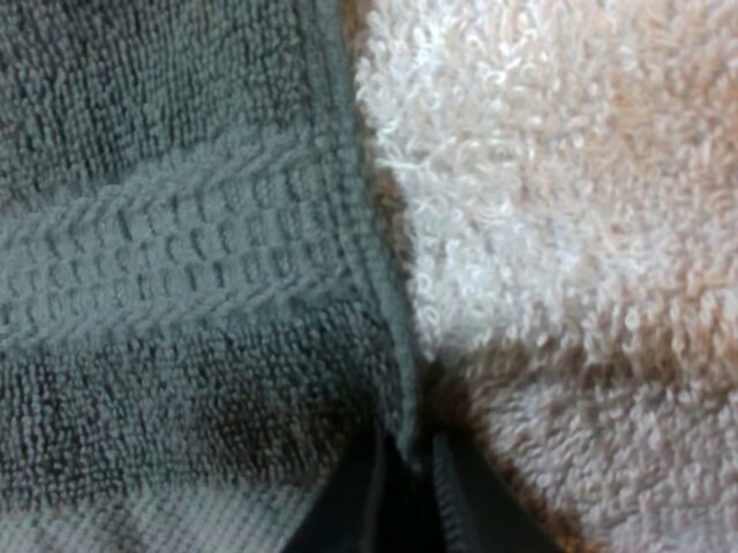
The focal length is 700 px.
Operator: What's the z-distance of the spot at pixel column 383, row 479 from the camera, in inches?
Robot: 3.7 in
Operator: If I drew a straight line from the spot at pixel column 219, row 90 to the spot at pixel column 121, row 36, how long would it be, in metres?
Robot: 0.020 m
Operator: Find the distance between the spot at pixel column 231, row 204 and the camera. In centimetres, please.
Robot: 11.4 cm
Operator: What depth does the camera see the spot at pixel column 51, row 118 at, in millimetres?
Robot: 122 mm
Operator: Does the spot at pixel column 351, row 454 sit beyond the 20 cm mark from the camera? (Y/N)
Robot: N
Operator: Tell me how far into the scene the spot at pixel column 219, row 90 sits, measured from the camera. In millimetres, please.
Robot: 113 mm
